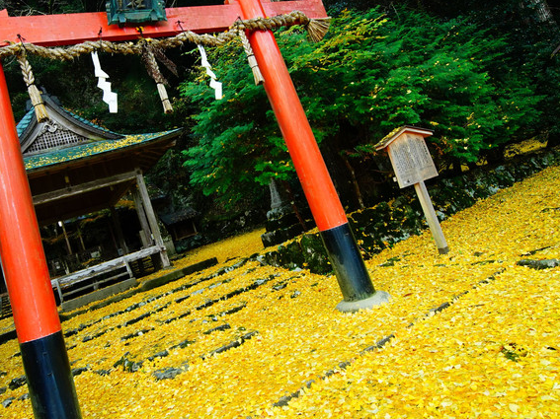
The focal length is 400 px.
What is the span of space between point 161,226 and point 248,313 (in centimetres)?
1293

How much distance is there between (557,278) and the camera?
4036 mm

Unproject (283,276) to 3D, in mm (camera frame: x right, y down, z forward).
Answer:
(-8, 1085, 6824)

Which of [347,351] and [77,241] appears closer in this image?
[347,351]

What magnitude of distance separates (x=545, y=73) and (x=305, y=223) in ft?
20.8

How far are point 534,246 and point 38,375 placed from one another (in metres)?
5.22

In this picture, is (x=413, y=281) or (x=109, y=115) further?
(x=109, y=115)

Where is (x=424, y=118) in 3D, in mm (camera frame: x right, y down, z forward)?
(2418, -1624, 7579)

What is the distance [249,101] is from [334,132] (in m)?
1.50

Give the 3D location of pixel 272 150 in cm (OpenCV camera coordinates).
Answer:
(-18, -97, 654)

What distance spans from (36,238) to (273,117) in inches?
174

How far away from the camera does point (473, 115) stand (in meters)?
7.69

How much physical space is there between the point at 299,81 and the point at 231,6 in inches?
87.5

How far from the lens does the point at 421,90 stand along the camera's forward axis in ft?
25.0

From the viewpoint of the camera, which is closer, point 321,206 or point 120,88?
point 321,206

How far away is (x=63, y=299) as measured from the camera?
10146 mm

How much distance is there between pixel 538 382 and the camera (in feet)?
8.30

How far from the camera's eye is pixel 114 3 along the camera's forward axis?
371 cm

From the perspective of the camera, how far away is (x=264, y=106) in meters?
6.67

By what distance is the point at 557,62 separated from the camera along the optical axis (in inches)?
405

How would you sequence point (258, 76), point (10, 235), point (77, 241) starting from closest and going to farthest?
point (10, 235) → point (258, 76) → point (77, 241)

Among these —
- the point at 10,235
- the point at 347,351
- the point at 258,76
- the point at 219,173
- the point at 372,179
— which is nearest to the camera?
the point at 10,235

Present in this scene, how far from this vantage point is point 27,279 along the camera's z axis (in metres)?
2.79
